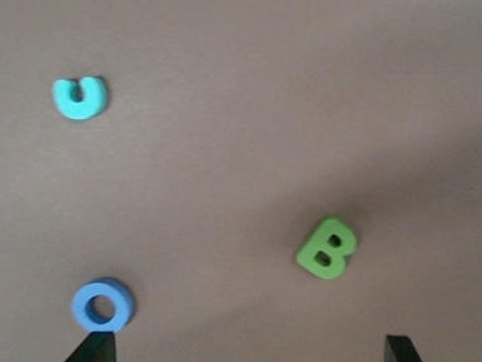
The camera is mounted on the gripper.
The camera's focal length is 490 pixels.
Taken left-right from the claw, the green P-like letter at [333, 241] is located 3.9 cm right.
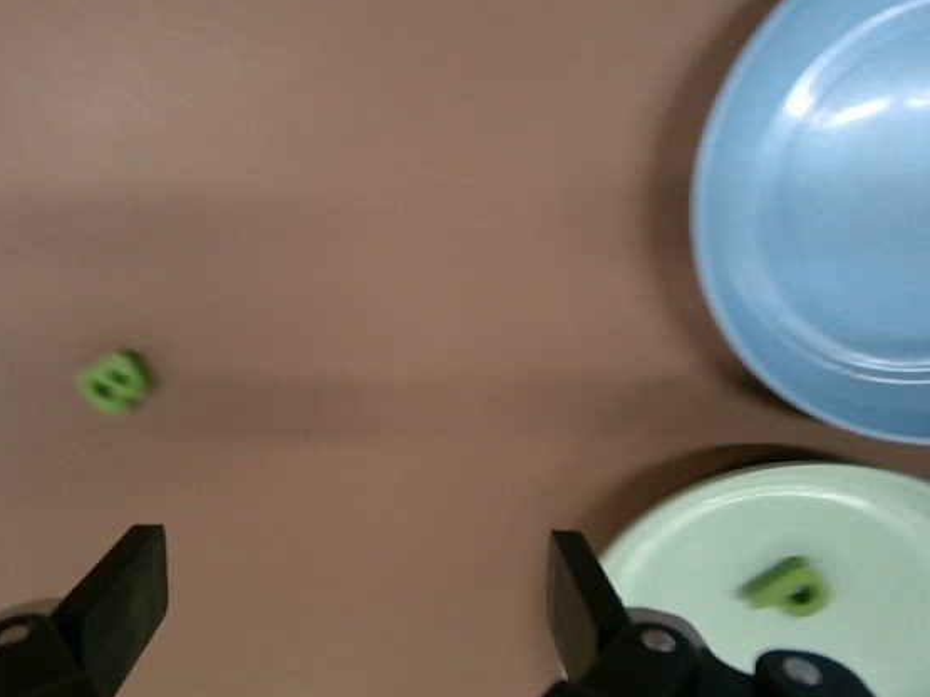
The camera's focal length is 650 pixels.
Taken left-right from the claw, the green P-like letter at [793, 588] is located 18.3 cm right.
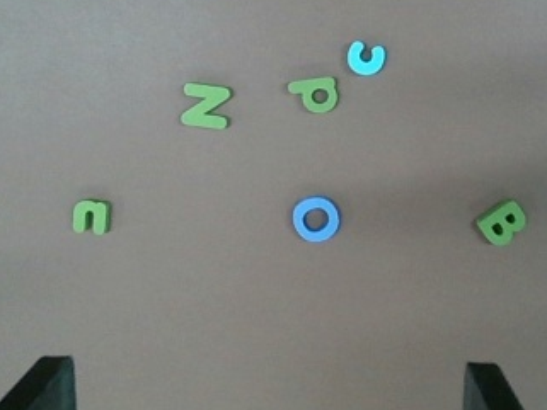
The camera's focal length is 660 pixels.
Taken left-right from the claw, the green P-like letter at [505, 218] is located 14.8 cm right.
